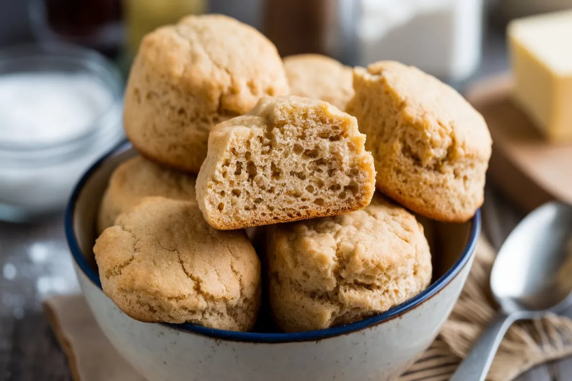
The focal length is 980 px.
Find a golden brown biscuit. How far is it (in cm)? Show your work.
Pixel: (284, 165)
Endpoints: (197, 183), (368, 152)
Apparent span = √((368 − 197)² + (183 − 152)²) = 174 px
Physical span ≈ 5.8 cm
Distance = focal length × physical span / apparent span = 980 × 5.8 / 174 = 32.7 cm
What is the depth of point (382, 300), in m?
0.329
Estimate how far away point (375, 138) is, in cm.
35.8
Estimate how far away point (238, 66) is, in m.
0.369
